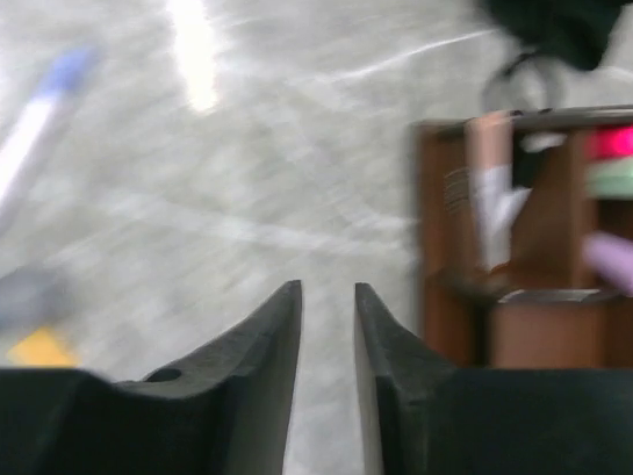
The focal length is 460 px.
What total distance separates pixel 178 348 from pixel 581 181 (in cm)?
26.6

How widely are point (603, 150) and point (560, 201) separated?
1.42 inches

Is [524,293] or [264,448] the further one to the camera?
[524,293]

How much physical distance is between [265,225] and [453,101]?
171mm

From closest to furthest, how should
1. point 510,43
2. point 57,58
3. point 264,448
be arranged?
point 264,448, point 57,58, point 510,43

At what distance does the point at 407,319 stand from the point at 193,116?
0.209 m

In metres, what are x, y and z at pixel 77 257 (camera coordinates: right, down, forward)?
(-0.141, 0.012, 0.277)

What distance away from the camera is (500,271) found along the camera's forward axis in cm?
29.8

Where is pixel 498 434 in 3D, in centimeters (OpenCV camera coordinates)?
(1.2, 1.4, 3.0)

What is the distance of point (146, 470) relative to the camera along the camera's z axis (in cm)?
5.0

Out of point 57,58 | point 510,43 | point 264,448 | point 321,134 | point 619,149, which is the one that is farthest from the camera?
point 510,43

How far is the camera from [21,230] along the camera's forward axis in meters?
0.267

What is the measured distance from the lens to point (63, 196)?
27.2 centimetres

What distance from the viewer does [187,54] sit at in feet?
0.931

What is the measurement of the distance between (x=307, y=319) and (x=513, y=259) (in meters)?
0.146

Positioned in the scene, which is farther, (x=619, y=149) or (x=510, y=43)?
(x=510, y=43)

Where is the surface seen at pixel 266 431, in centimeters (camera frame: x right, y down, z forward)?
(-1.1, 4.2, 9.9)

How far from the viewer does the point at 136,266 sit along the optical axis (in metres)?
0.287

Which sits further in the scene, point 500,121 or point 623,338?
point 623,338

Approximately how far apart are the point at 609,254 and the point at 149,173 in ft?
0.914

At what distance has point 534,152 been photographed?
267 mm

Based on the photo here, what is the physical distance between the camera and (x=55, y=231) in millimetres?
272

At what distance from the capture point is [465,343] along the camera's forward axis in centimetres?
33.4
